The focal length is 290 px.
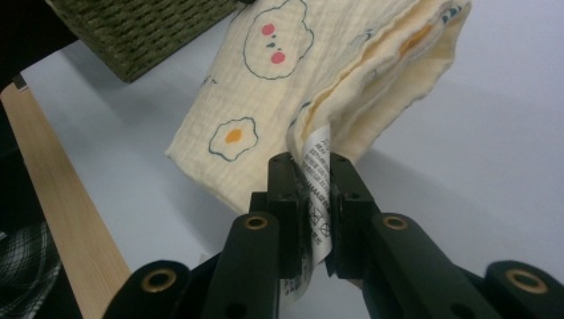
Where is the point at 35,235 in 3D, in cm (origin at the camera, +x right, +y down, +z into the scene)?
(-30.3, 9.5, 35.4)

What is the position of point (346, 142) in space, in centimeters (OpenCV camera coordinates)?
(2.8, -0.7, 12.5)

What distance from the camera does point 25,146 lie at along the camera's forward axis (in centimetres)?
35.8

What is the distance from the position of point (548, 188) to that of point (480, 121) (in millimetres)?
64

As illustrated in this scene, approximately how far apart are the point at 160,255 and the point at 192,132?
0.11 m

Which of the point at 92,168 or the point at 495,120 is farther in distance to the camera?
the point at 92,168

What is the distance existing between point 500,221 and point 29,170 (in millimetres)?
451

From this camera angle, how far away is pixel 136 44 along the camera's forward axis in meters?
0.33

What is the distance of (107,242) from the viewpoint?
24.5 cm

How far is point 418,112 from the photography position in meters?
0.24

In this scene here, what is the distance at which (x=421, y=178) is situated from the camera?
21.0 centimetres

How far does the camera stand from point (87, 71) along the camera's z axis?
0.39 m

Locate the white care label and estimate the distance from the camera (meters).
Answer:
(317, 174), 0.086 meters

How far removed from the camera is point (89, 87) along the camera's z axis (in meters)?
0.37

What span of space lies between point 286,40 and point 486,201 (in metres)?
0.17

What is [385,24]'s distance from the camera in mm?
100

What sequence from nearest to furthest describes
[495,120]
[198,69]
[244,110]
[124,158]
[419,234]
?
1. [419,234]
2. [244,110]
3. [495,120]
4. [124,158]
5. [198,69]

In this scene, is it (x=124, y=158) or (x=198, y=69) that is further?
(x=198, y=69)
